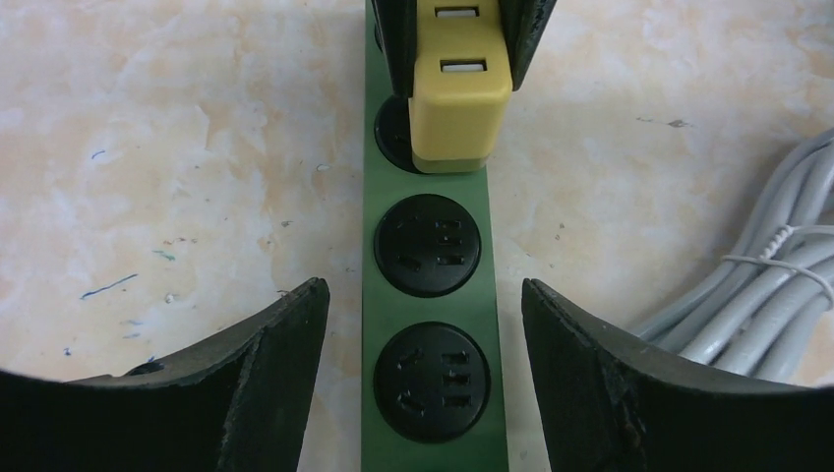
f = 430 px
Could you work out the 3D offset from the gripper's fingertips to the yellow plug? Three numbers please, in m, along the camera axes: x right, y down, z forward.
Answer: (0.009, -0.055, -0.037)
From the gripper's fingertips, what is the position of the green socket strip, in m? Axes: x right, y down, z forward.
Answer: (0.003, 0.029, -0.018)
